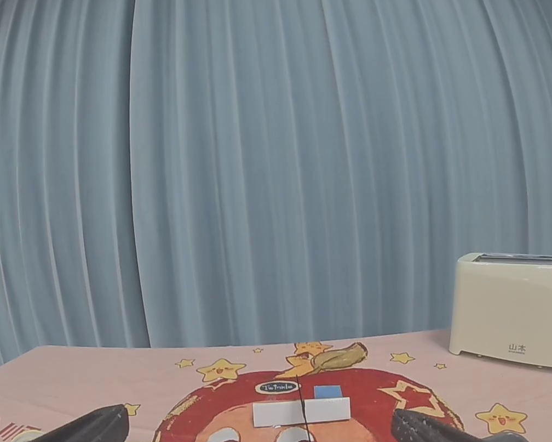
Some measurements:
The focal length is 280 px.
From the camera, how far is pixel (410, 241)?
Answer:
I'd estimate 98.1 cm.
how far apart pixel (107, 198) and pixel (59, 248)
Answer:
Close to 35.7 cm.
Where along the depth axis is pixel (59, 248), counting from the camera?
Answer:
It's about 105.5 cm away.
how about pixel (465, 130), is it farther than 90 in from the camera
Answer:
No.
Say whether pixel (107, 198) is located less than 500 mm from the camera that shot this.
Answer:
No.
